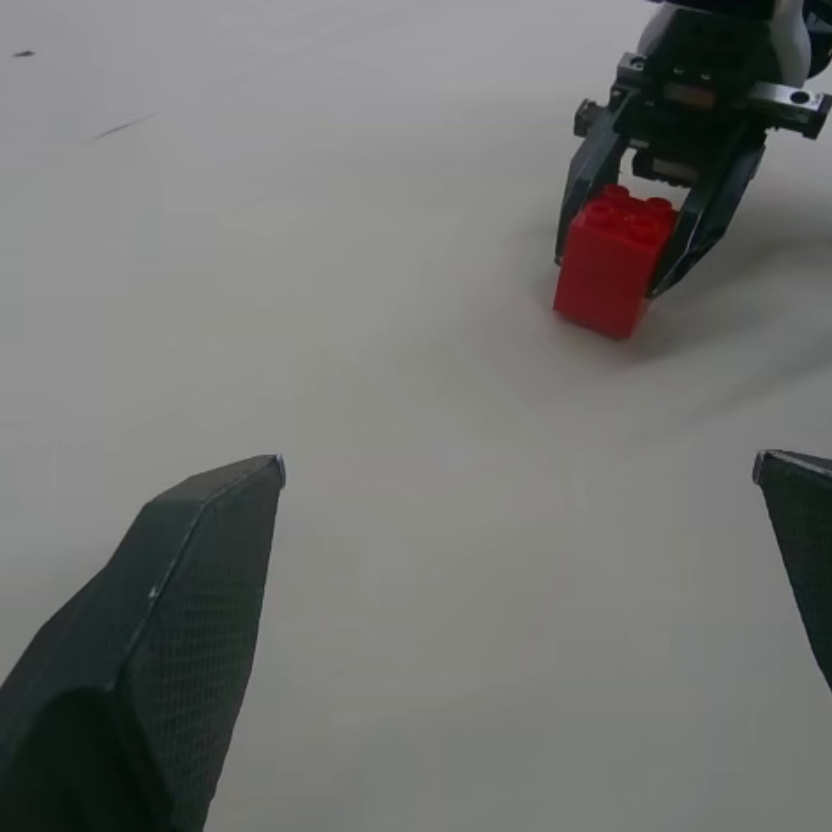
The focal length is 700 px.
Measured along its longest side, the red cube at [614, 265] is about 2 inches.
